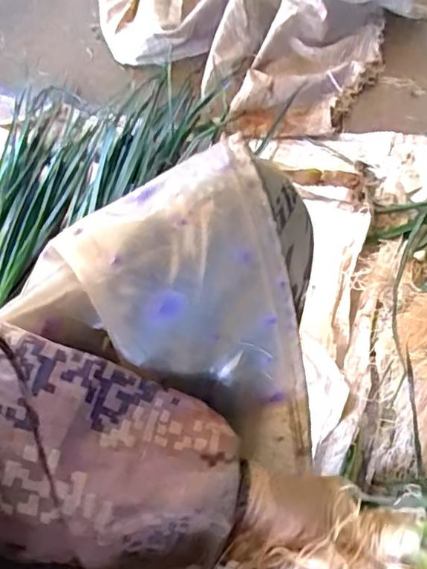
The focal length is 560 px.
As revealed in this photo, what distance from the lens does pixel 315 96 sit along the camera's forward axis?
3.224 feet

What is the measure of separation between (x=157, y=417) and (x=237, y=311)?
83 millimetres

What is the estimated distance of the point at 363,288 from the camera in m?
0.728

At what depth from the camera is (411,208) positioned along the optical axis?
0.837 metres

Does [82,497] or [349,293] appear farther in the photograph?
[349,293]

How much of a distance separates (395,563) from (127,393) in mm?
197

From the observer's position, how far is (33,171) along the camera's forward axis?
3.275 feet

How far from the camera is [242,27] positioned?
1055 millimetres

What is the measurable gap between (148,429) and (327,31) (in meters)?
0.930

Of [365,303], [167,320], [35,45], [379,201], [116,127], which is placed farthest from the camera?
[35,45]

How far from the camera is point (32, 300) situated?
0.370 metres

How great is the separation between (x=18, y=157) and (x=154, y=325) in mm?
773

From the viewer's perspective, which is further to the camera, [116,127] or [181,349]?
[116,127]

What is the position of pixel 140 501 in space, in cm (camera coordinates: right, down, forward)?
(-4.0, 12.1, 30.8)

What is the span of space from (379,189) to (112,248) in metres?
0.620

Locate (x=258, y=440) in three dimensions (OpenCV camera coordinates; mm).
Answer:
(34, 118, 416)

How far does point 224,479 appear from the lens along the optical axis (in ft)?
1.062

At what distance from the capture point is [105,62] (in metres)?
1.207

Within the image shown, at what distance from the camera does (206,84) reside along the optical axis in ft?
3.456

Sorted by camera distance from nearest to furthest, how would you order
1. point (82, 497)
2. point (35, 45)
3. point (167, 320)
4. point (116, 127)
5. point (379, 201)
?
point (82, 497) → point (167, 320) → point (379, 201) → point (116, 127) → point (35, 45)

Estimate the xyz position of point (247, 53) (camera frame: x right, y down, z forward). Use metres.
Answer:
(0.063, -0.418, 1.042)

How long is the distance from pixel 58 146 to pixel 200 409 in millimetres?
812

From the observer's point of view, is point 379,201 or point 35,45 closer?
point 379,201
